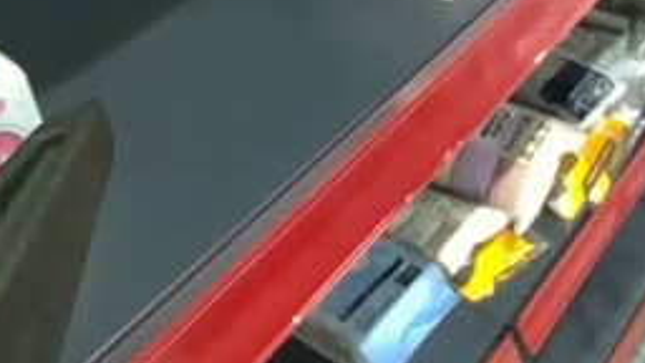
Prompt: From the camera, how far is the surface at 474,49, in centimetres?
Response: About 40.4 cm from the camera.

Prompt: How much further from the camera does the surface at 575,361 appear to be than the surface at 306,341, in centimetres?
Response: That's about 41.0 cm.

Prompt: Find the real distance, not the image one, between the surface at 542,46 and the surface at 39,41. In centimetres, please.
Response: ~26.8 cm

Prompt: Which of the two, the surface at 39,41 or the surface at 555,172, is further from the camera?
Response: That's the surface at 555,172.

